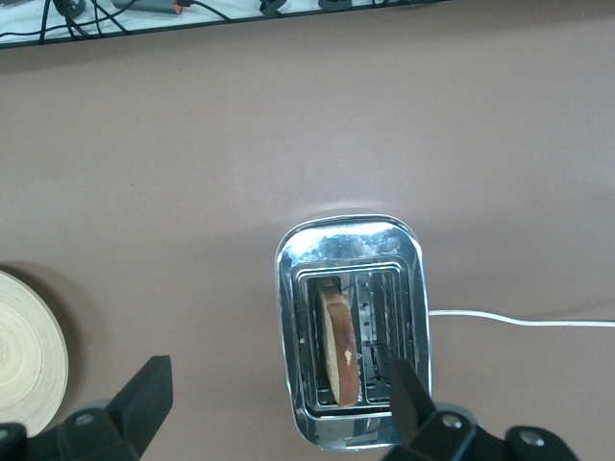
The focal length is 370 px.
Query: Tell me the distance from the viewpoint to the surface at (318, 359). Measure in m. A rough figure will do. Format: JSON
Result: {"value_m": 0.39}
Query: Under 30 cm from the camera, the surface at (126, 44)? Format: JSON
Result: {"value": false}
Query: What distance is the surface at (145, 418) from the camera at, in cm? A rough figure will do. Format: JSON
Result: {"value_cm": 13}
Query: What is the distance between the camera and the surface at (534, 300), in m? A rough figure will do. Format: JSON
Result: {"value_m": 0.55}
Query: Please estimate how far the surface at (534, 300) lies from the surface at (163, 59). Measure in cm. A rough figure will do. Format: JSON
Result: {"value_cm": 66}
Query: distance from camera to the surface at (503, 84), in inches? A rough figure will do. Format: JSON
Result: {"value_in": 21}
